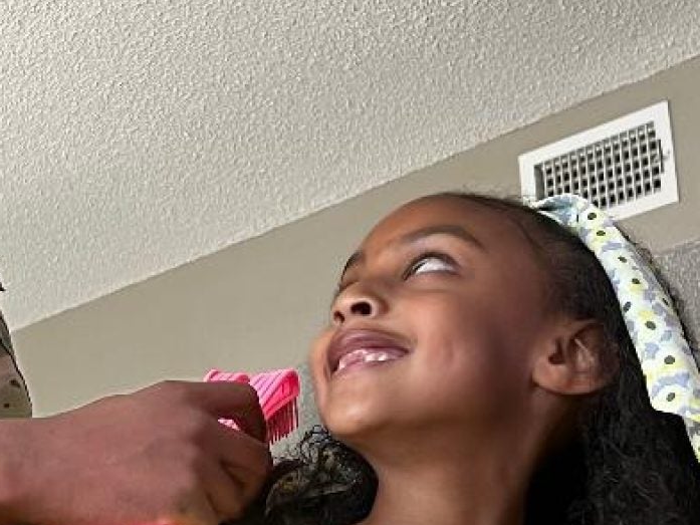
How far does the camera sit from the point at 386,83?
9.72 ft

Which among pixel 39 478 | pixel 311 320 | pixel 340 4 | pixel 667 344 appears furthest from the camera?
pixel 311 320

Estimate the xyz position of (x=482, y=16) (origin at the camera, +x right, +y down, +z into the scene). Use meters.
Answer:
(0.21, -0.40, 2.77)

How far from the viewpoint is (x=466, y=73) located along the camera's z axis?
294 cm

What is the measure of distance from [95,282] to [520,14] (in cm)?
139

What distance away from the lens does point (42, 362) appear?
3923 mm

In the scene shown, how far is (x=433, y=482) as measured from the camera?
4.39 ft

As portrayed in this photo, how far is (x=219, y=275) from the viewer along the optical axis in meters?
3.58

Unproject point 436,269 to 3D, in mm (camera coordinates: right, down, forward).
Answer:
(72, 6, 1416)

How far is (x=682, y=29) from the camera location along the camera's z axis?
2.85 meters

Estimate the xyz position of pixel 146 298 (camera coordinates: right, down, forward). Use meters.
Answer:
(-0.46, 0.08, 3.73)

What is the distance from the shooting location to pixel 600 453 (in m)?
1.43

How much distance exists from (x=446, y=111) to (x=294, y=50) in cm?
35

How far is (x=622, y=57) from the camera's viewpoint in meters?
2.92

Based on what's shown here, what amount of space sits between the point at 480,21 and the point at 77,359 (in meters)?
1.50

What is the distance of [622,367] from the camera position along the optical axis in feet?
4.68

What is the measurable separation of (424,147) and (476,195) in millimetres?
1665

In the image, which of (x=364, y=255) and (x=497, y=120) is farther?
(x=497, y=120)

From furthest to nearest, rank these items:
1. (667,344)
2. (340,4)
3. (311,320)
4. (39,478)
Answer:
(311,320) → (340,4) → (667,344) → (39,478)

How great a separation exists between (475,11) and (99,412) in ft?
6.47

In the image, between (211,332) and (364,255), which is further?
(211,332)

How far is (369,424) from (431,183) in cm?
193

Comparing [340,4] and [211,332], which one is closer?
[340,4]
